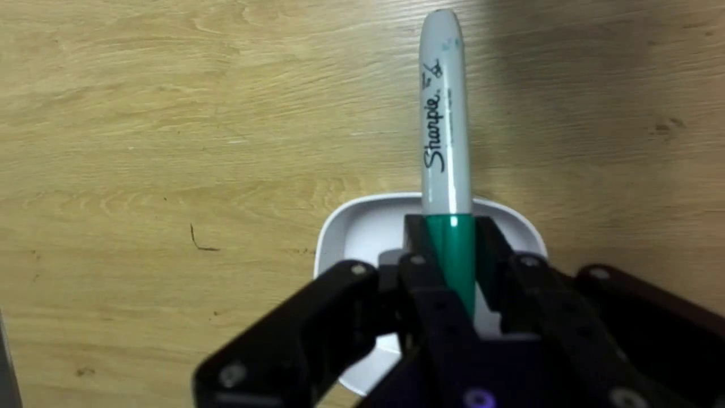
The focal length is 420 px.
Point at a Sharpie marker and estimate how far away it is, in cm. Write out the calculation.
Position in the image: (444, 115)
Edges: (422, 165), (469, 162)
Apparent span = sqrt((469 - 422)^2 + (165 - 162)^2) = 47 px
Physical span: about 1.9 cm
Distance from the camera = focal length * physical span / apparent span = 420 * 1.9 / 47 = 17.0 cm
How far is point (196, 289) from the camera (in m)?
0.43
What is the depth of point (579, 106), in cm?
31.8
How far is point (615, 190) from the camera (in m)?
0.32
